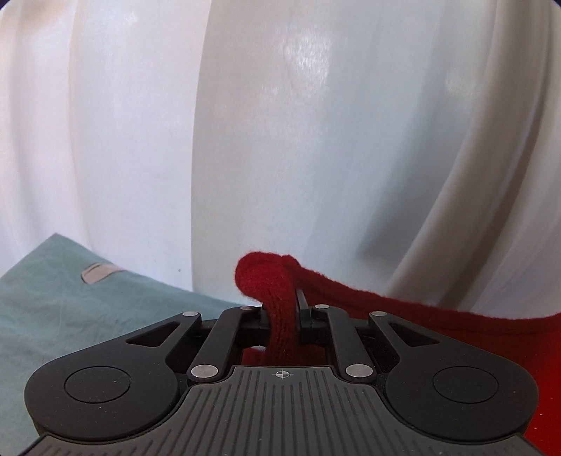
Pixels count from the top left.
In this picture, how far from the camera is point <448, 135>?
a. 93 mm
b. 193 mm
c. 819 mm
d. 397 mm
b

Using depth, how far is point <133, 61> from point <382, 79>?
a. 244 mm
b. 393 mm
a

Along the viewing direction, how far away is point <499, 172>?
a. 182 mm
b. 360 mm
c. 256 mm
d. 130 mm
a

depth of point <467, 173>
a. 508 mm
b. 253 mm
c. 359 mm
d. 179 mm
d

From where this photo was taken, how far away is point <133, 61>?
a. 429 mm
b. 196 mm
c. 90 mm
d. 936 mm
b

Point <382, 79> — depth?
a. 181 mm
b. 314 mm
a

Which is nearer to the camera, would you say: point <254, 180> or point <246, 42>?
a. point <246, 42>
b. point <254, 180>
a

